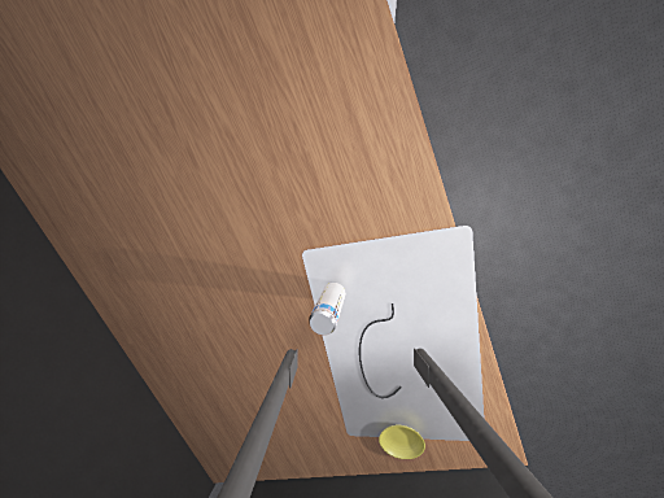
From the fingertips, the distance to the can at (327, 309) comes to 32.4cm.
